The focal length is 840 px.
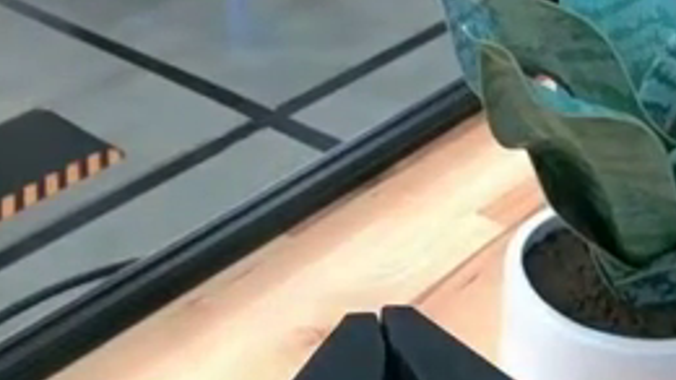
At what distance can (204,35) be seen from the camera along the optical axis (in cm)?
285.9

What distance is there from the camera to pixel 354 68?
98.82 inches

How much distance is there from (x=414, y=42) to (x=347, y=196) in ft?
7.190

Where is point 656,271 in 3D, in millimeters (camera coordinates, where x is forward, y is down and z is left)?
(297, 29, -110)

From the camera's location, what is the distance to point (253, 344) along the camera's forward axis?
412 millimetres

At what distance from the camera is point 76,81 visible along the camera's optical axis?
8.595 feet

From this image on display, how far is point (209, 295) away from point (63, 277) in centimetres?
144.0

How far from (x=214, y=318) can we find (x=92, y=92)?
226.4cm

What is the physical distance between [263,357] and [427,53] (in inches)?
88.79

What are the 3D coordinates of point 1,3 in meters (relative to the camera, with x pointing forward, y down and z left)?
(3.314, -0.745, 1.354)

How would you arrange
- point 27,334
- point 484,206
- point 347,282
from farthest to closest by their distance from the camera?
point 484,206 → point 347,282 → point 27,334

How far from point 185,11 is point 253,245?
2.704 meters

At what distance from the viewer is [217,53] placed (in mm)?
2721

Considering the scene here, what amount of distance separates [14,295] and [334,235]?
4.754ft

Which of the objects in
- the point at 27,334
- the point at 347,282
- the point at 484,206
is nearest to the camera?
the point at 27,334

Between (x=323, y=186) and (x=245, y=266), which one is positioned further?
(x=323, y=186)

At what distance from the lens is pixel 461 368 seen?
8.7 cm

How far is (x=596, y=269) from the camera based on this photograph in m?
0.328

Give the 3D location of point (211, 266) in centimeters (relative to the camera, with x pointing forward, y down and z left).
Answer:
(45.8, 4.2, 7.0)

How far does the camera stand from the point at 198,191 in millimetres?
2026

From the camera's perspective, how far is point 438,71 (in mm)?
2471

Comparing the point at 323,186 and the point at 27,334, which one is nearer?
the point at 27,334
